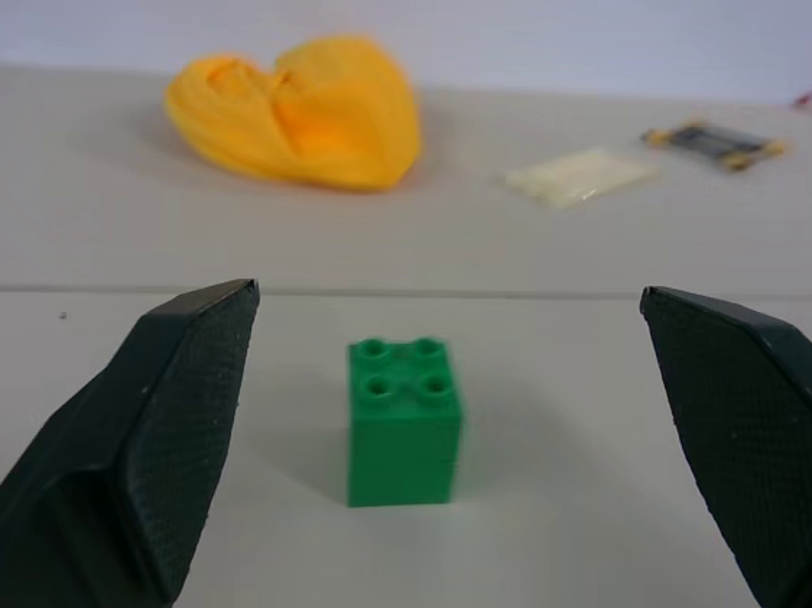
Estimate the cube seen at (406, 418)'s real width, not how big it looks in the image.
[A] 47 millimeters
[B] 30 millimeters
=> B
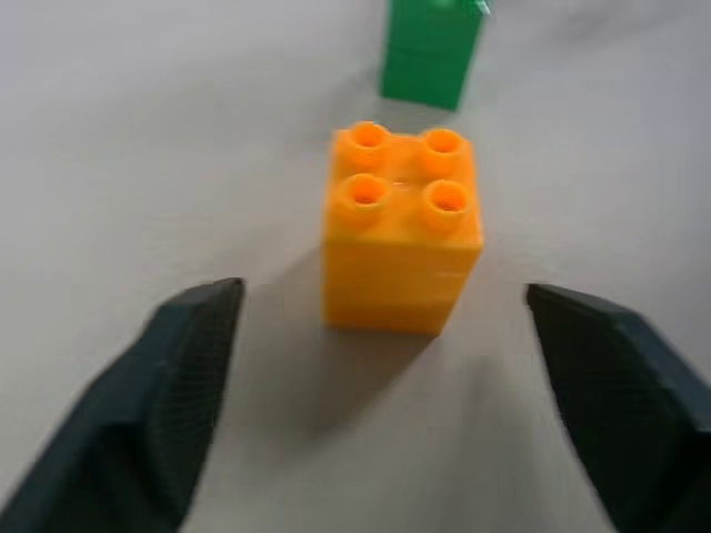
Estimate the orange cube seen at (402, 228)'s real width, not how big it looks in the image.
[A] 132 millimeters
[B] 31 millimeters
[C] 65 millimeters
[D] 15 millimeters
=> B
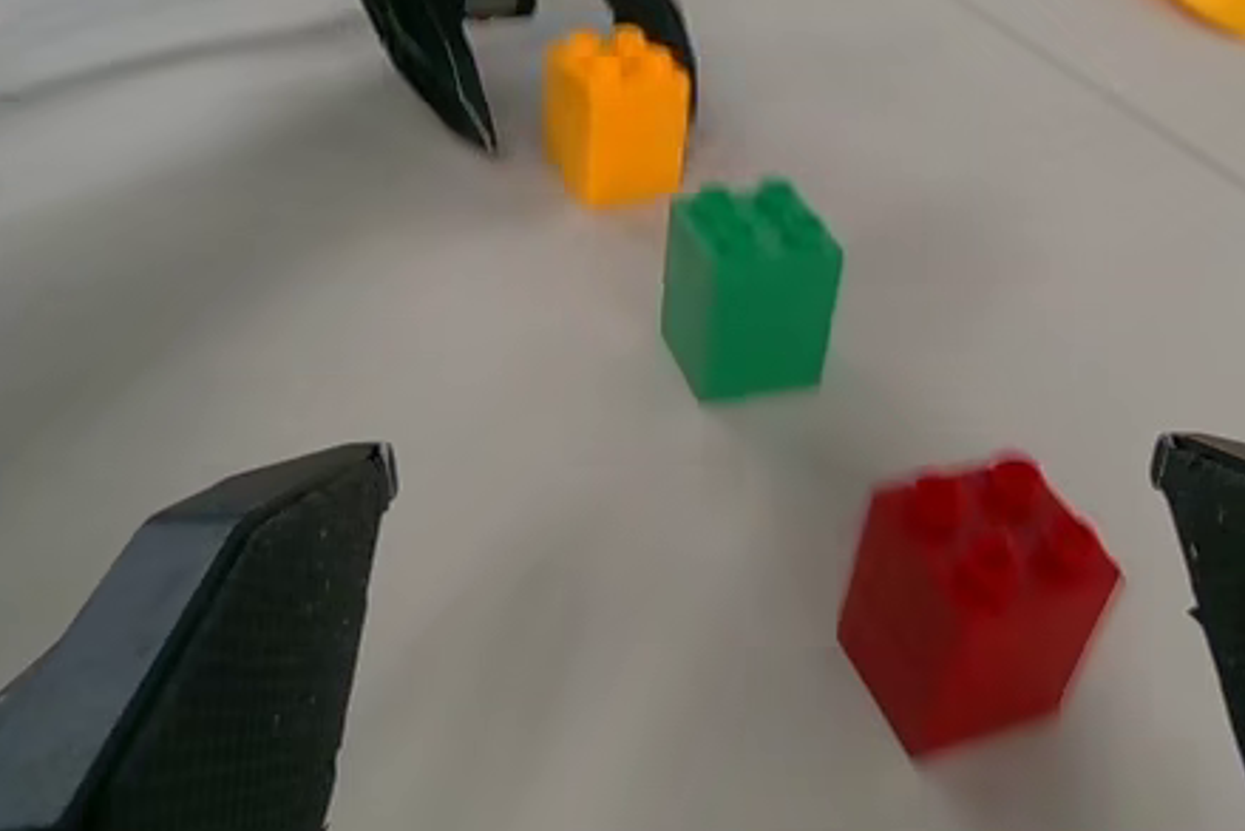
Estimate the red cube seen at (976, 599)'s real width, not how big it looks in the image.
[A] 51 millimeters
[B] 27 millimeters
[C] 14 millimeters
=> A
